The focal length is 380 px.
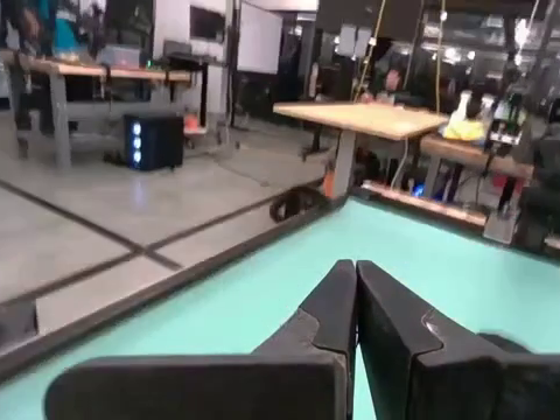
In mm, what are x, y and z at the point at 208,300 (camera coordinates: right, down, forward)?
(-82, 105, 449)

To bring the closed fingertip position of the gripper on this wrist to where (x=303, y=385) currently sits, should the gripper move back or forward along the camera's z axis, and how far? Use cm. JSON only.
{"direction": "back", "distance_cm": 7.2}

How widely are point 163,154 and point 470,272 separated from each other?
3287mm

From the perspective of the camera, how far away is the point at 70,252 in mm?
2121

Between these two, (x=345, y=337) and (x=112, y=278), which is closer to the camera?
(x=345, y=337)

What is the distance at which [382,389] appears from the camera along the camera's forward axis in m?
0.075

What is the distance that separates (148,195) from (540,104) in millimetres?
2794

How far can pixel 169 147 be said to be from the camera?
3537 millimetres

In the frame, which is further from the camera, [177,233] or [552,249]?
[177,233]

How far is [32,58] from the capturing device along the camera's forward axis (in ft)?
9.977

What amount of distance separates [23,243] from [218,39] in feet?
10.346

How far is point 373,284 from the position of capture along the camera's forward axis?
0.283 feet

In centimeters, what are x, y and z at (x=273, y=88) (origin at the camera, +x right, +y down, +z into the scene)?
(-6.8, -153.9, 481.7)

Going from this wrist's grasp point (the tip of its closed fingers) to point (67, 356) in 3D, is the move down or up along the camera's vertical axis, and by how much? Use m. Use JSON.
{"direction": "down", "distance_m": 0.111}

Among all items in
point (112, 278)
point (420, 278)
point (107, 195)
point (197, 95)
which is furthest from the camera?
point (197, 95)

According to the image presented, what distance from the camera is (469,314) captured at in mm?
467

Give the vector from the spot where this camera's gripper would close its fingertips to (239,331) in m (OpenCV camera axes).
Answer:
(-0.063, 0.109, 0.296)

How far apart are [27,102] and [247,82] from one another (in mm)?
2265

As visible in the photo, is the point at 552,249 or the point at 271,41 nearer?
the point at 552,249

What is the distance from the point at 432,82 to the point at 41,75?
328.2cm

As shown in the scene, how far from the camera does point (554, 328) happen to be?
452mm

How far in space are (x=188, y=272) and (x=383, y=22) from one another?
11.843 feet

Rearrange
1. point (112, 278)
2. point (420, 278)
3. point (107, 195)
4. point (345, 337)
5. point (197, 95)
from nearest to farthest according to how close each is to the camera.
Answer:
point (345, 337)
point (420, 278)
point (112, 278)
point (107, 195)
point (197, 95)

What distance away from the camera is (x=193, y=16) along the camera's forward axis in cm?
418.2

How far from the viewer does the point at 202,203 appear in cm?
291.4

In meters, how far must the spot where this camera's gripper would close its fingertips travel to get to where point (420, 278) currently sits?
0.483

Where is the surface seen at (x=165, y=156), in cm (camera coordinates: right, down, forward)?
(-102.3, -47.8, 353.3)
